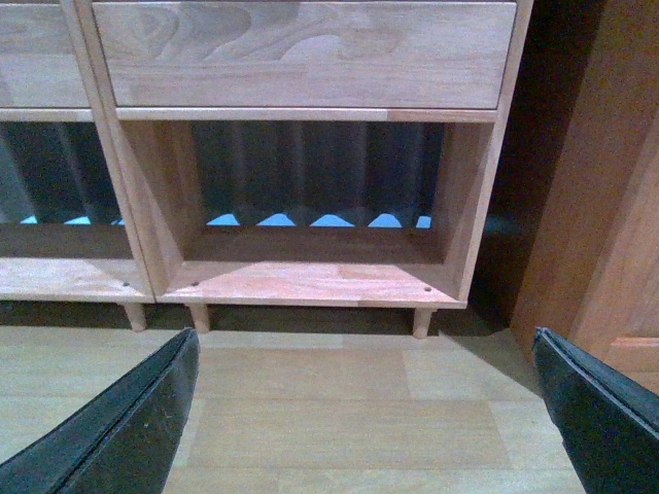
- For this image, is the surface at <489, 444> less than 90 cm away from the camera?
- Yep
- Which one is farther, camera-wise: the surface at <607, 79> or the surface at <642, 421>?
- The surface at <607, 79>
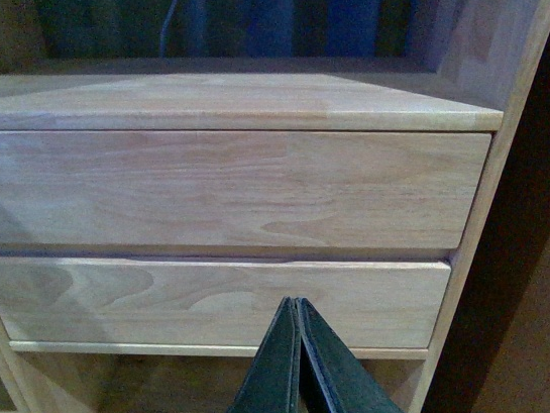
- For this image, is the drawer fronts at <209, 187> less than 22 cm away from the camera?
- Nope
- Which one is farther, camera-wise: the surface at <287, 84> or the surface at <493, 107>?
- The surface at <287, 84>
